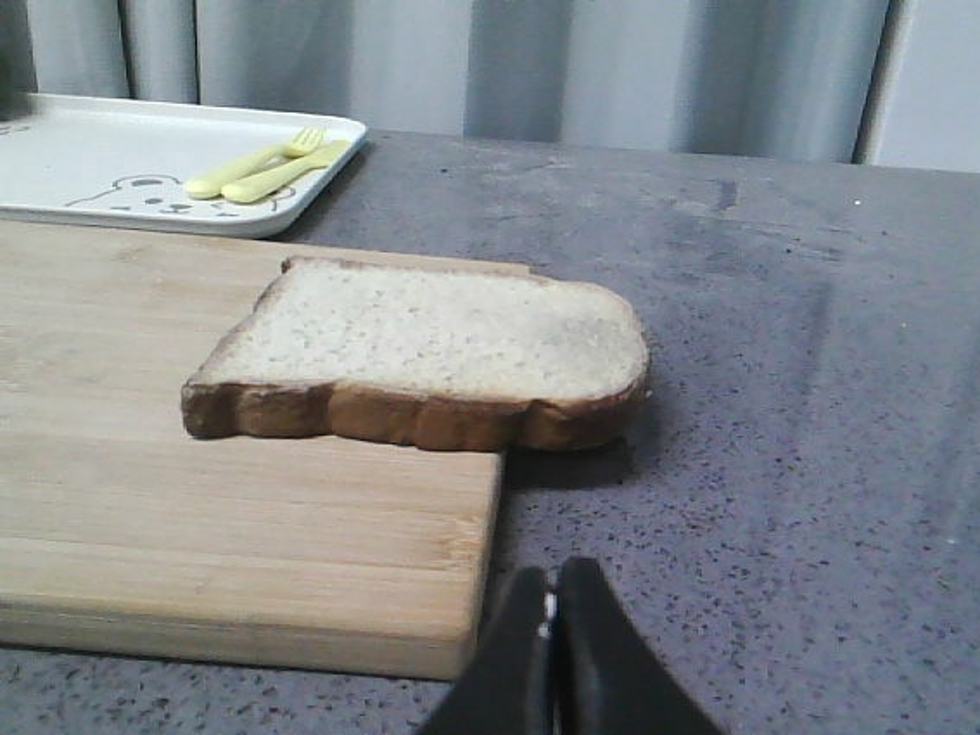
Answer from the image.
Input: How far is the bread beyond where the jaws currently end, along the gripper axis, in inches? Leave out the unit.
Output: 6.4
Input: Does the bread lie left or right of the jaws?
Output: left
